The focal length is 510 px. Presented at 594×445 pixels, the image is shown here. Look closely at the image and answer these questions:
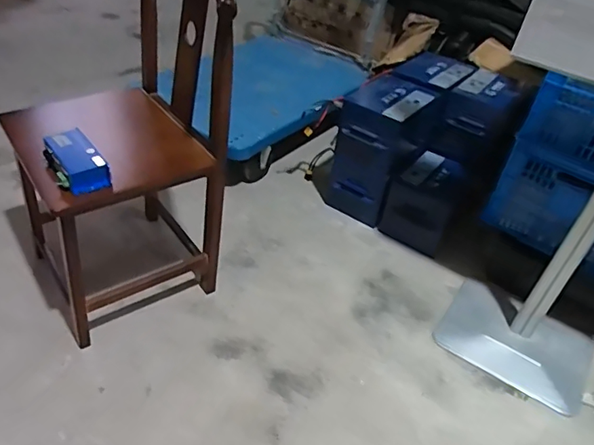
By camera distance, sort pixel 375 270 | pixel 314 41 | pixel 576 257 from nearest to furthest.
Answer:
1. pixel 576 257
2. pixel 375 270
3. pixel 314 41

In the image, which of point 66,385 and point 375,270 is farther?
point 375,270

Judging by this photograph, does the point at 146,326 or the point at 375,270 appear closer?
the point at 146,326

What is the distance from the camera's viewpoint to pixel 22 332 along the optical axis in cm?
114.3

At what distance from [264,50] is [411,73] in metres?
0.647

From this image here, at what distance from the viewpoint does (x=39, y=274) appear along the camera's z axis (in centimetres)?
125.2

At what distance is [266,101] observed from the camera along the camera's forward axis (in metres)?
1.817

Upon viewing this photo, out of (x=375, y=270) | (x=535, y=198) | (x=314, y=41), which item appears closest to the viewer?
(x=535, y=198)

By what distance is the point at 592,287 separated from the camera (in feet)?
4.251

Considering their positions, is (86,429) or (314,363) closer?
(86,429)

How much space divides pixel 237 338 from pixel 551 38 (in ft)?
2.900

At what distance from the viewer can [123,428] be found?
1.016 metres

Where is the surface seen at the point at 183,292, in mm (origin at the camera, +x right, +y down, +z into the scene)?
(-295, 181, 1296)

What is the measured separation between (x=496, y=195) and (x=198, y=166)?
2.619 ft

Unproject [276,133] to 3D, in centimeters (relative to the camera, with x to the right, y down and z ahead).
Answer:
(-6.9, -28.6, 162.0)

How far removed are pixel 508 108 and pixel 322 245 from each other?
26.41 inches

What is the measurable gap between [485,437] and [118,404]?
793 millimetres

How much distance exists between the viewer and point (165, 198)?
147.8cm

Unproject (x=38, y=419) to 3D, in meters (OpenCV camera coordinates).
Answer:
(-0.534, 0.408, 1.009)

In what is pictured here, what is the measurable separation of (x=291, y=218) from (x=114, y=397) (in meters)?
0.745

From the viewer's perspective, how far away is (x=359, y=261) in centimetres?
148.7

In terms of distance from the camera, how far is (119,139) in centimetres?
134.9

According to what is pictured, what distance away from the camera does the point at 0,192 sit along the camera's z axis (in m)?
1.503
